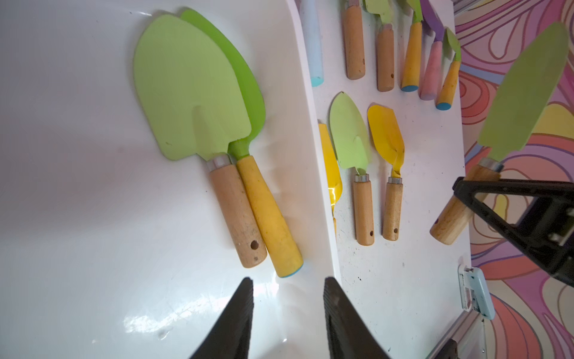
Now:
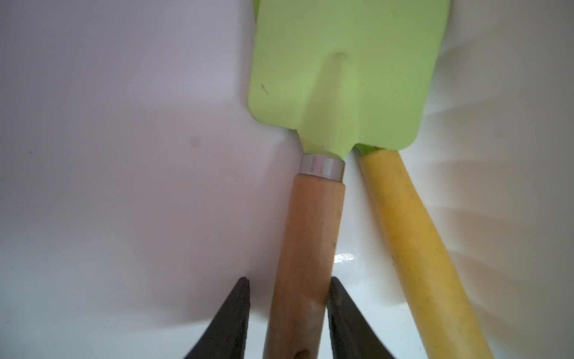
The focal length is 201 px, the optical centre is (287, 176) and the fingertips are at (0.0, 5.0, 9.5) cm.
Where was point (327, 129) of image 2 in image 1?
[211, 143]
